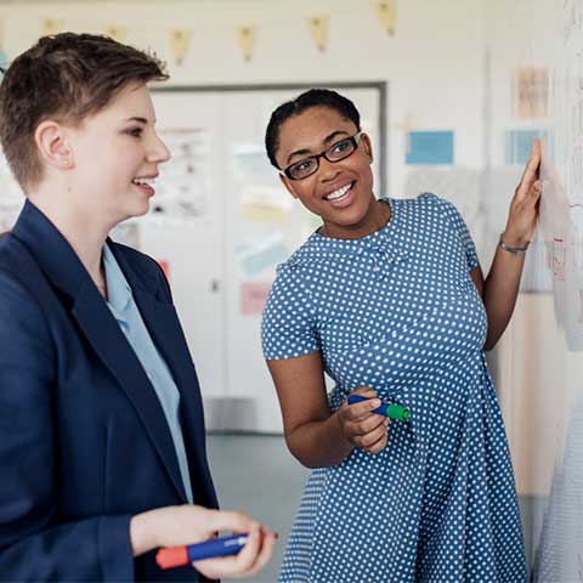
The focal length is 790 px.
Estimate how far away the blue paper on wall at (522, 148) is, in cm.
207.6
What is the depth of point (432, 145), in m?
4.38
